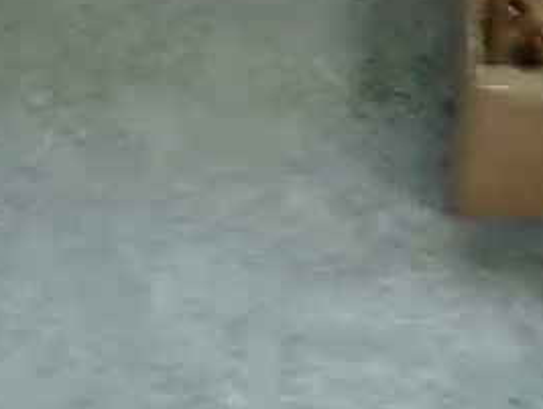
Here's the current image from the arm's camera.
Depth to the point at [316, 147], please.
0.318 m

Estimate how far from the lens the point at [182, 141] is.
0.322 m

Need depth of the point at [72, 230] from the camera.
0.290 m

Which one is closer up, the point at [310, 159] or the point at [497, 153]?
the point at [497, 153]

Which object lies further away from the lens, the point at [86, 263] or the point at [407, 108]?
the point at [407, 108]

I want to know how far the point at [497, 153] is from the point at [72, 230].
0.131 m

